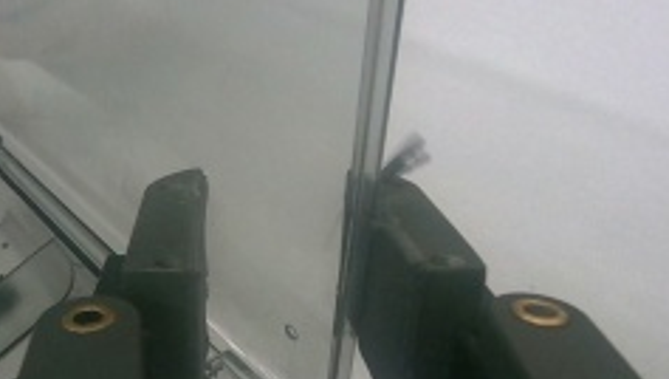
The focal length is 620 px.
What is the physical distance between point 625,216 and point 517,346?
13.6 centimetres

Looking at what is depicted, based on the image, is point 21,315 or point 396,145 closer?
point 21,315

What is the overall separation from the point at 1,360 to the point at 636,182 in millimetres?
204

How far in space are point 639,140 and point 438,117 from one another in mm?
62

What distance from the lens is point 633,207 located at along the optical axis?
0.629 ft

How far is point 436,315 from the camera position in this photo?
0.261 ft

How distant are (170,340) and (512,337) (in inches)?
1.57

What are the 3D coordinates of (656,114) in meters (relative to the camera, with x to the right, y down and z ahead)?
(0.100, -0.023, 0.215)

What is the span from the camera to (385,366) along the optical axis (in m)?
0.087

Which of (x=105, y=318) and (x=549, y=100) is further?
(x=549, y=100)

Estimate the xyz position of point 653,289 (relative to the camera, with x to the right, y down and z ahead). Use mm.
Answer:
(81, 26, 173)

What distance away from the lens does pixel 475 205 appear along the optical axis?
201 millimetres

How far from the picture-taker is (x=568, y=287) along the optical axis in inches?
6.96

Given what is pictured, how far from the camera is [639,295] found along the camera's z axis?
17.3cm

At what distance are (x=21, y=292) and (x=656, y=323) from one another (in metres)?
0.182

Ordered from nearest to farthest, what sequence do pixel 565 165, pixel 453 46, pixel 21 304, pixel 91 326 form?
pixel 91 326
pixel 21 304
pixel 565 165
pixel 453 46

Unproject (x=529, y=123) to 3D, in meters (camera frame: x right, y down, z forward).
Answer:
(0.064, -0.022, 0.221)

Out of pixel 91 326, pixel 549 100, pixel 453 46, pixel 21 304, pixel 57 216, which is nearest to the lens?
pixel 91 326

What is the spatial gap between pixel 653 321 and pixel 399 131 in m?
0.100

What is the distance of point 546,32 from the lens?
0.253 metres

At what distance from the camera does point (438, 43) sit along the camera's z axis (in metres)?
0.260

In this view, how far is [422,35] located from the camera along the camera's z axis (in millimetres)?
266

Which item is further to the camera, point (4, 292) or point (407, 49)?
point (407, 49)
